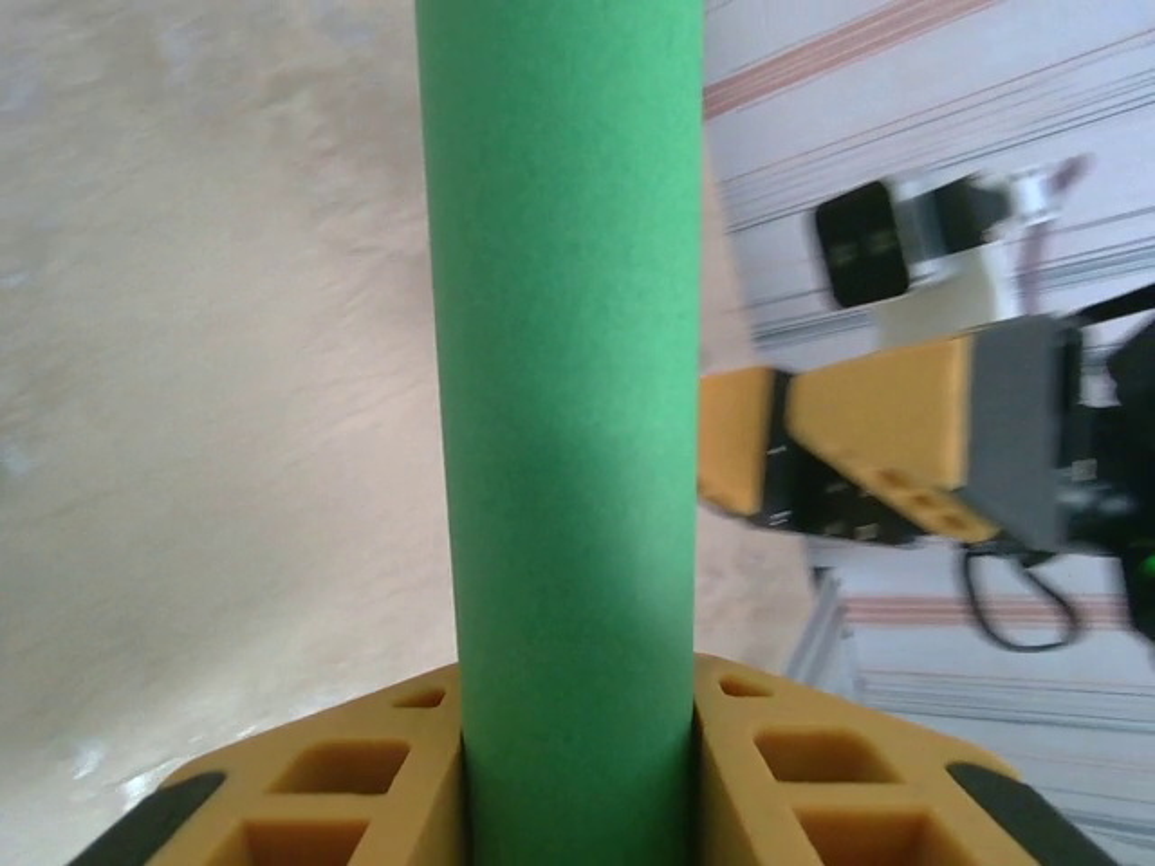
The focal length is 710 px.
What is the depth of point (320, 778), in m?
0.071
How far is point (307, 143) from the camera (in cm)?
26.4
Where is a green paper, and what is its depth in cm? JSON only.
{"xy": [563, 107], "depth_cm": 5.0}
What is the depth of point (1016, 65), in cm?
52.0
